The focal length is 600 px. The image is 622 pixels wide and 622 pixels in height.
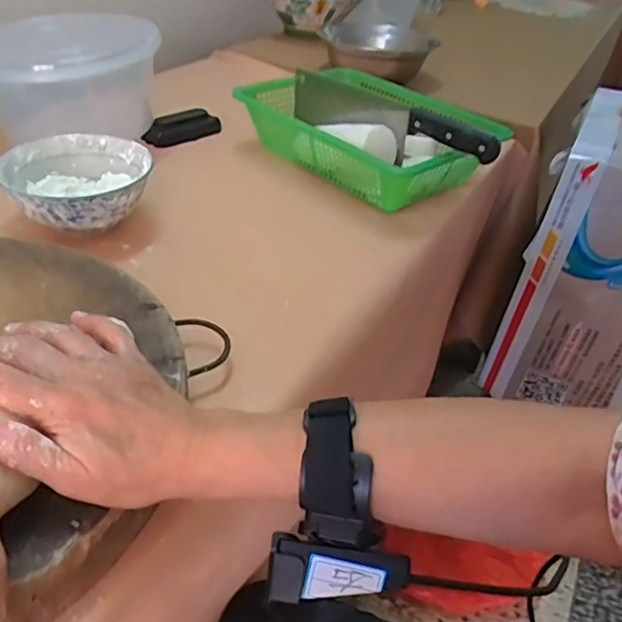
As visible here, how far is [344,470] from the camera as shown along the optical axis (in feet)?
0.971

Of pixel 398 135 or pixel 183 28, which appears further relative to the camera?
pixel 183 28

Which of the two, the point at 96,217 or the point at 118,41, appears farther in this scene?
the point at 118,41

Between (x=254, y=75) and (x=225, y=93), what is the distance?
62mm

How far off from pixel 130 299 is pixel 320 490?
0.794 feet

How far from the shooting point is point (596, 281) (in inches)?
33.49

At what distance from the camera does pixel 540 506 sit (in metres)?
0.281

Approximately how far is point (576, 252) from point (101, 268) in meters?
0.648

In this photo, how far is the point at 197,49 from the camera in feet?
4.886

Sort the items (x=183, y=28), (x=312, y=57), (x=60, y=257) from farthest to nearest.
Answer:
(x=183, y=28)
(x=312, y=57)
(x=60, y=257)

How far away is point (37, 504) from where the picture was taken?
0.320m

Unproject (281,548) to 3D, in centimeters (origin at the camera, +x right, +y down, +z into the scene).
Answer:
(-1.6, 12.3, 31.1)

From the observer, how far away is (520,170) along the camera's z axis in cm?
94.5

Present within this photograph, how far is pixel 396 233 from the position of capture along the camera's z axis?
2.219ft

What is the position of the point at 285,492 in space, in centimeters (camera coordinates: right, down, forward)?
(-1.3, 9.4, 30.9)

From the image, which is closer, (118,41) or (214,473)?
(214,473)

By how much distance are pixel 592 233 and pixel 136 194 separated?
0.599 meters

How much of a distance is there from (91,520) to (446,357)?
130.4 centimetres

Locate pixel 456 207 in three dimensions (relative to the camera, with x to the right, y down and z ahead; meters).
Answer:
(0.183, -0.130, 0.752)

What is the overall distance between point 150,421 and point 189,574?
0.145m

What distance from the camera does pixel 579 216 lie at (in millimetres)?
823

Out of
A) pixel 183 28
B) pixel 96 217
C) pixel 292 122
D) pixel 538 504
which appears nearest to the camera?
pixel 538 504

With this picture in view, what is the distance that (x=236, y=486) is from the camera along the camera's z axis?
1.014 ft
